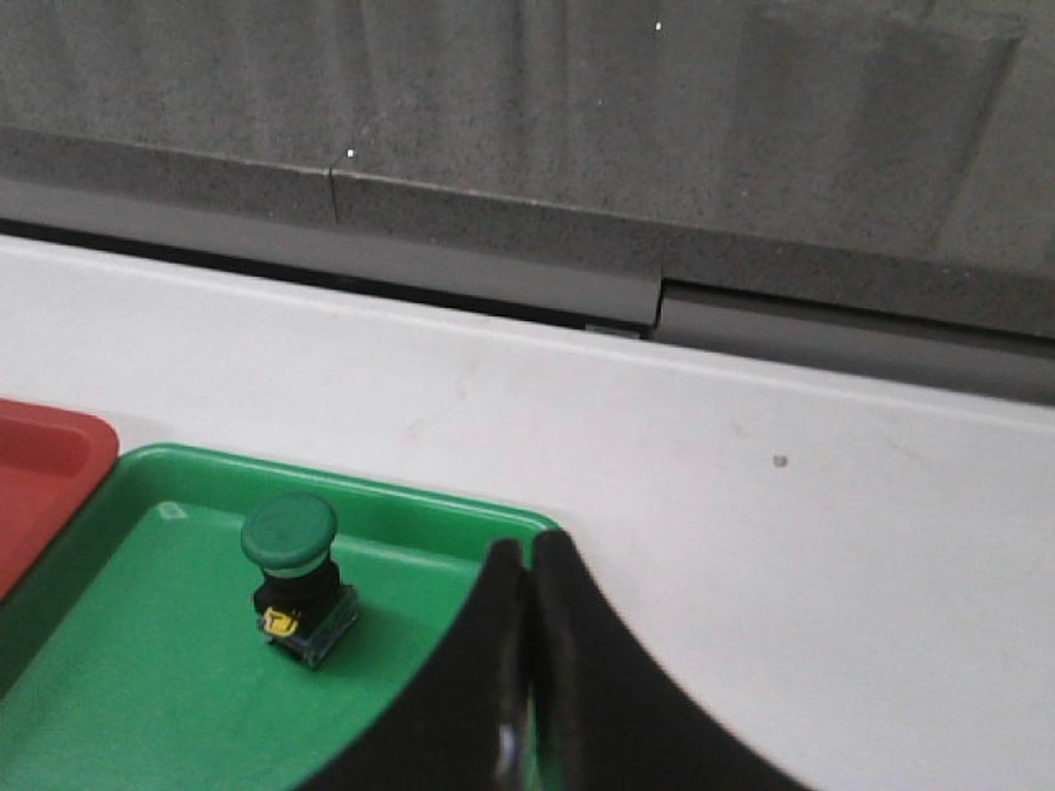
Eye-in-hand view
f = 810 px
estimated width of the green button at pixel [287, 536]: 3.7 cm
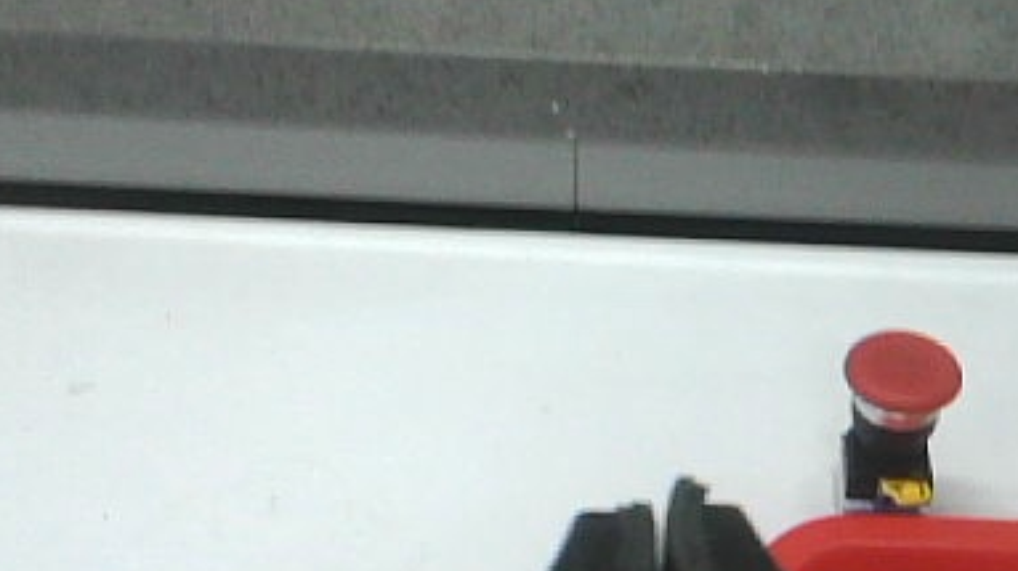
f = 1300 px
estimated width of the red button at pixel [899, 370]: 3.7 cm
